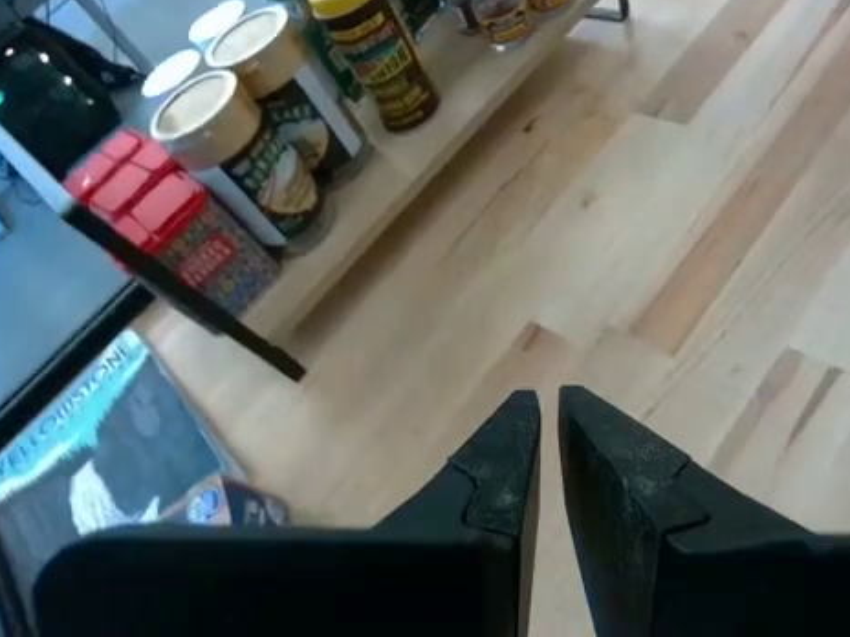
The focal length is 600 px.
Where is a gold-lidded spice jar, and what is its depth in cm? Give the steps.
Position in the image: (358, 15)
Opposite edges: (348, 61), (407, 33)
Span in the image = √((407 - 348)² + (61 - 33)²) = 65 px
Actual span ≈ 4.5 cm
Depth = focal length × actual span / span in the image = 600 × 4.5 / 65 = 41.5 cm
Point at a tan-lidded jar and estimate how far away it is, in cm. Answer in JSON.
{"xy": [255, 50], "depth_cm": 35.1}
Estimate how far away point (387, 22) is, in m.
0.392
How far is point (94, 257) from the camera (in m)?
2.265
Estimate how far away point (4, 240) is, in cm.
261.4
